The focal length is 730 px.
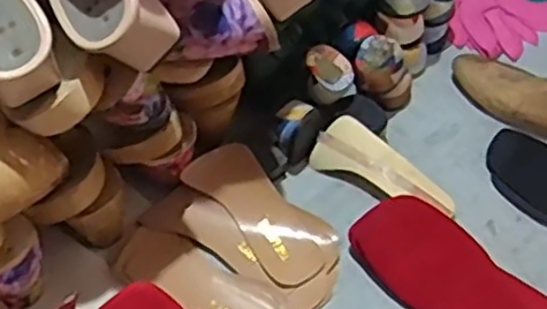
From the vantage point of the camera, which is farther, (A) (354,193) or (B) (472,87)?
(B) (472,87)

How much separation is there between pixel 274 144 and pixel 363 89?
11.9cm

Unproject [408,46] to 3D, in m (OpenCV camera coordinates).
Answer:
(0.154, -0.123, 0.814)

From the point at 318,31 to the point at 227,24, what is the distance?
24.6cm

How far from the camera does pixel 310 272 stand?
0.675m

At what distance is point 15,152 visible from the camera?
0.546 meters

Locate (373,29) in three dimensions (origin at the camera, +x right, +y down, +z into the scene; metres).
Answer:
(0.114, -0.142, 0.816)

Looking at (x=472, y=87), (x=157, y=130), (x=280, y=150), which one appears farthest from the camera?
(x=472, y=87)

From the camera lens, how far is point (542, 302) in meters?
0.634

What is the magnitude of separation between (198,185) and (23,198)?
195 millimetres

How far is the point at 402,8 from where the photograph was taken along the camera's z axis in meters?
0.798

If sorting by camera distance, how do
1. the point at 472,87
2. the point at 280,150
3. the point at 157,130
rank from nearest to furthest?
the point at 157,130 < the point at 280,150 < the point at 472,87

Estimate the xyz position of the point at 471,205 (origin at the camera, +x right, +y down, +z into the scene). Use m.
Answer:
(0.201, 0.052, 0.733)

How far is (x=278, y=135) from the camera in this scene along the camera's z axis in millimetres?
729

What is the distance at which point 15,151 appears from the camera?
1.790 feet

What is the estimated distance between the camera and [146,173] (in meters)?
0.711

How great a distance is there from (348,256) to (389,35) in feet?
0.886

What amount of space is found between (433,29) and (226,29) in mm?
341

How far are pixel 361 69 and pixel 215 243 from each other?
9.39 inches

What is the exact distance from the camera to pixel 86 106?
1.718 ft

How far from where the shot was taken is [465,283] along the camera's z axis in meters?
0.622

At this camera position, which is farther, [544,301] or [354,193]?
[354,193]

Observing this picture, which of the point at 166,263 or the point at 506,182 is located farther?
the point at 506,182
